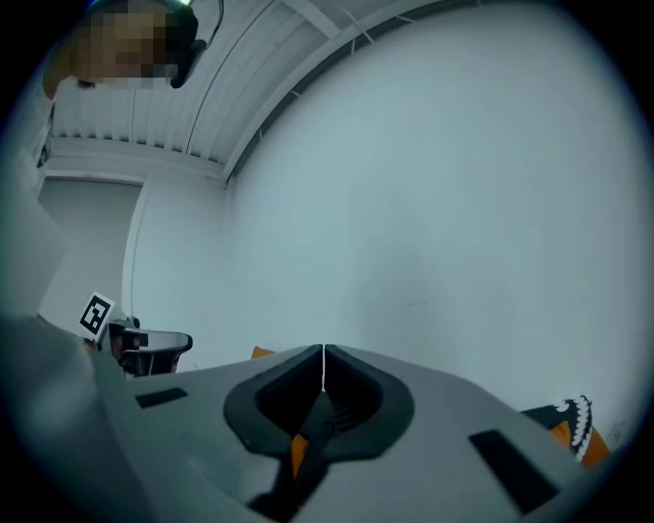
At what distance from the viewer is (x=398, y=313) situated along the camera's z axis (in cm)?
41.9

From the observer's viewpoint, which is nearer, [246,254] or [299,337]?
[299,337]

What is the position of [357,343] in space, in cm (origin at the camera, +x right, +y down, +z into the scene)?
(10.1, 28.4, 49.5)

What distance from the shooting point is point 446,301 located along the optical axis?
0.336 meters

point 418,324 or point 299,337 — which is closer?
point 418,324

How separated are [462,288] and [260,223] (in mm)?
1088

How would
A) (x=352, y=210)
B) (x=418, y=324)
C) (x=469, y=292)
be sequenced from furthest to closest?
(x=352, y=210) → (x=418, y=324) → (x=469, y=292)

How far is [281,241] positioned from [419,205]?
0.656 meters

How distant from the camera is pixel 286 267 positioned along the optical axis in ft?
2.486

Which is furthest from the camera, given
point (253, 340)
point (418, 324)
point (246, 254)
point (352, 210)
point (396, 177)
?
point (246, 254)

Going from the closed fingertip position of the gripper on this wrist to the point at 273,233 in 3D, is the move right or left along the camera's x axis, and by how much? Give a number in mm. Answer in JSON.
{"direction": "left", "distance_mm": 309}

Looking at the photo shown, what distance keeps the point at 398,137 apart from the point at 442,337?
0.651m

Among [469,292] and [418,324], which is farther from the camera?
[418,324]

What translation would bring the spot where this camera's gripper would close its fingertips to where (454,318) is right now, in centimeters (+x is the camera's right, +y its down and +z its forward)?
(33.1, 9.1, 21.2)

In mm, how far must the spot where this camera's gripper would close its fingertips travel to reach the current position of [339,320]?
471

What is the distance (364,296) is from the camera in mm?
493

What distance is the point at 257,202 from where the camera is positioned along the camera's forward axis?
1.043 meters

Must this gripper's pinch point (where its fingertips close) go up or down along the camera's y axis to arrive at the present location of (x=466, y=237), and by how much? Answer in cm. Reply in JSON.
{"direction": "up", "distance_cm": 11.5}

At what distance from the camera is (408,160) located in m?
0.411

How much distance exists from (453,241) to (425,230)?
8.0cm

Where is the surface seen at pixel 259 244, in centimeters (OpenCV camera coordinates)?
(-45.1, -11.4, 95.7)

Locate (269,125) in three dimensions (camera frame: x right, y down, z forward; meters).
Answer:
(-0.562, -1.313, 1.138)

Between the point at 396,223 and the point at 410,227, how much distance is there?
0.043m

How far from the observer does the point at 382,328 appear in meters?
0.444

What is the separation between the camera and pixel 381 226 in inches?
18.41

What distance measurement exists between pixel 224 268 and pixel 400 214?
5.196 ft

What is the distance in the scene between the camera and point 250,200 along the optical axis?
44.31 inches
